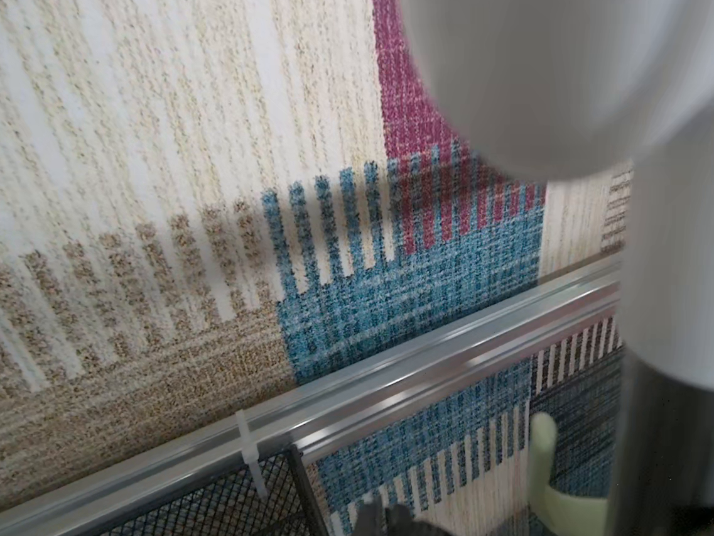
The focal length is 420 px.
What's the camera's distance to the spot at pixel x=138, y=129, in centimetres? 18.6 centimetres.
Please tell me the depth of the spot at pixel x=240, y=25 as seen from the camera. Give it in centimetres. 18.9 centimetres.
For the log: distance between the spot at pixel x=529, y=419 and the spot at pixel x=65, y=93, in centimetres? 42.4 centimetres.
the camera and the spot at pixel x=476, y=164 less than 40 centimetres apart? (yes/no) Yes.
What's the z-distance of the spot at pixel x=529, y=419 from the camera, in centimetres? 40.9 centimetres.
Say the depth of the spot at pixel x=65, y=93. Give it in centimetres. 17.3 centimetres.
